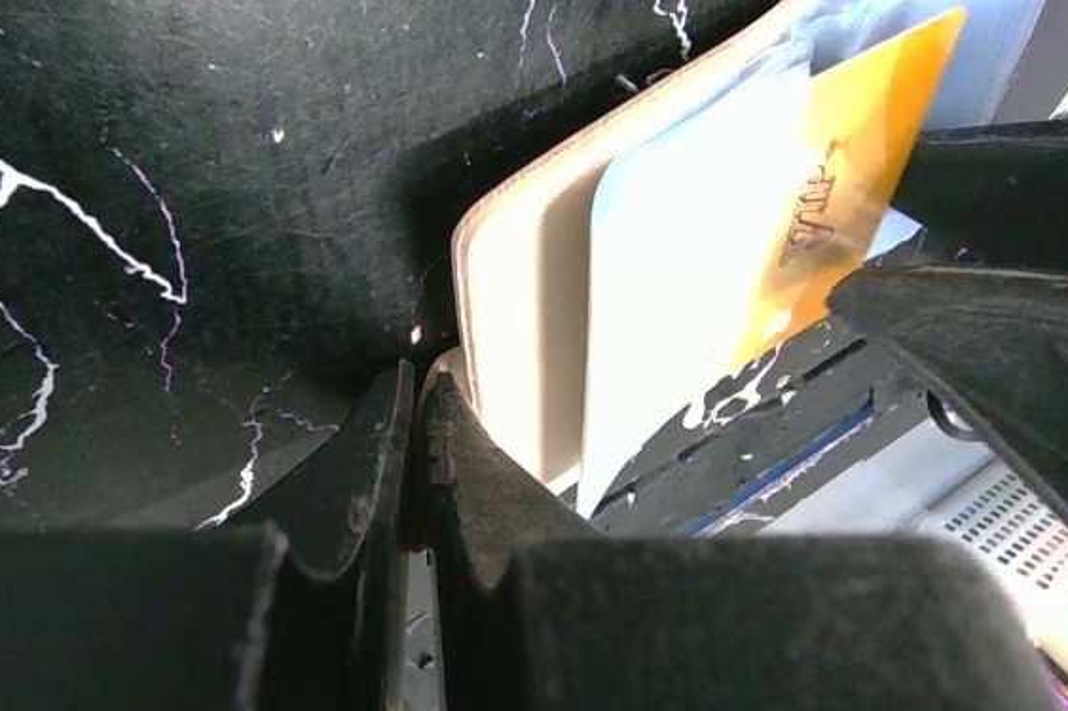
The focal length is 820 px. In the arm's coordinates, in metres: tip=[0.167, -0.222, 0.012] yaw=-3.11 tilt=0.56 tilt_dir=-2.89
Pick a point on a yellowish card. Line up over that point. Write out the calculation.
Yellowish card: at (875, 90)
Going straight down, the gripper lands at: (410, 371)
Error right in the image ≈ 0.090 m
Error up in the image ≈ 0.038 m
Image right, in the arm's axes = (cos(yaw), sin(yaw)) = (cos(-3.11), sin(-3.11)) = (-1.000, -0.032)
Image up, in the arm's axes = (-sin(yaw), cos(yaw)) = (0.032, -1.000)
Move = error right × image right + error up × image up = 0.090 × (-1.000, -0.032) + 0.038 × (0.032, -1.000) = (-0.089, -0.041) m
New position = tip + move = (0.167, -0.222) + (-0.089, -0.041) = (0.078, -0.263) m
Length of the move = √((-0.089)² + (-0.041)²) = 0.098 m
Lined up before the move (within 0.02 m)? 0.098 ≥ 0.02, so no
